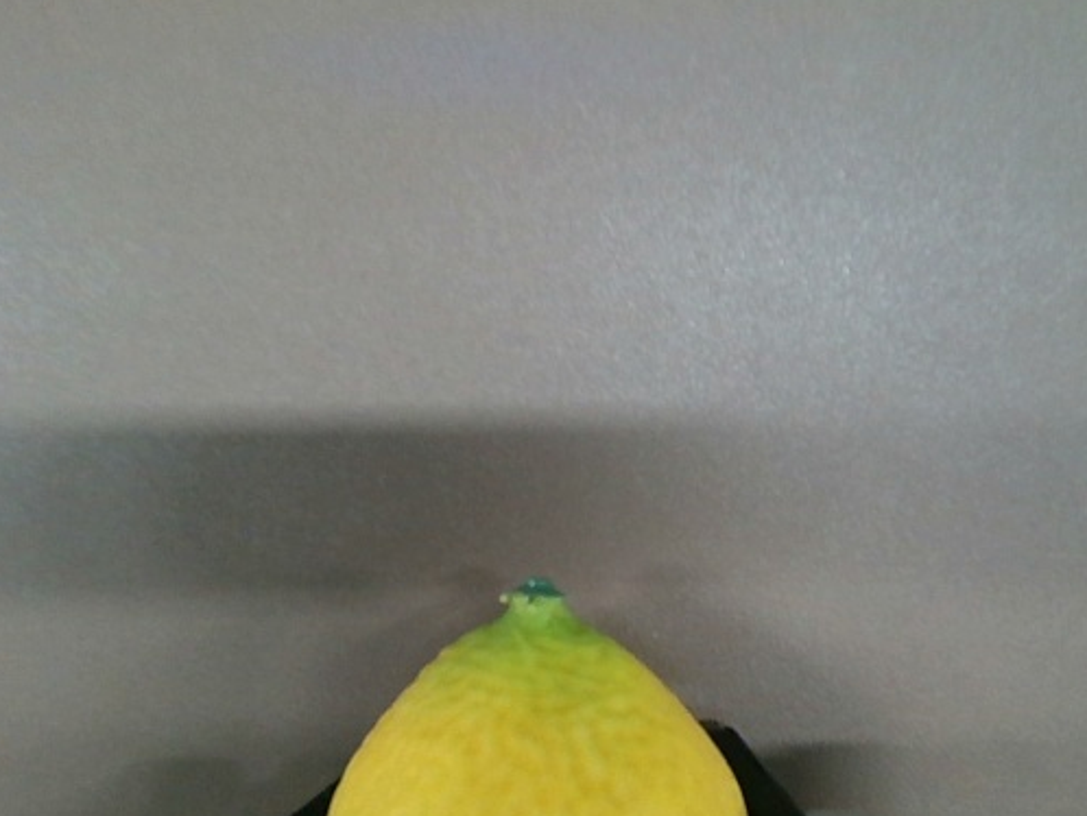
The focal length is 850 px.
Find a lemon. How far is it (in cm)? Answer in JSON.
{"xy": [535, 812], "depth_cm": 9.3}
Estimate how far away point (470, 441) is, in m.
0.15
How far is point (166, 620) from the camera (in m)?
0.15
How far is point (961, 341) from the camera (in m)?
0.15
